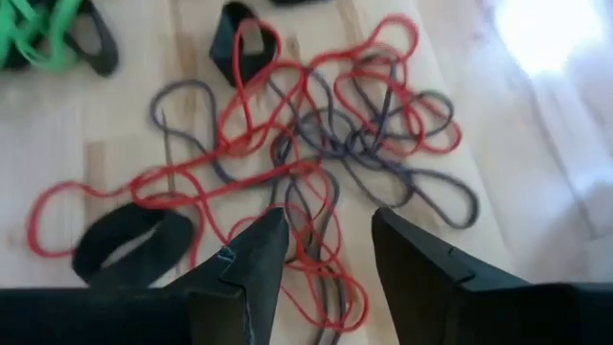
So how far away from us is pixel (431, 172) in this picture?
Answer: ~17.9 cm
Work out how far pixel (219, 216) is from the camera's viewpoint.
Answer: ~16.4 cm
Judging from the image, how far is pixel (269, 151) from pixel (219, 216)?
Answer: ~4.4 cm
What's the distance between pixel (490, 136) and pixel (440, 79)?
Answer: ~4.8 cm
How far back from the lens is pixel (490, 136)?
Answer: ~18.9 cm
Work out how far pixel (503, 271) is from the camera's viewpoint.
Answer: ~6.4 cm
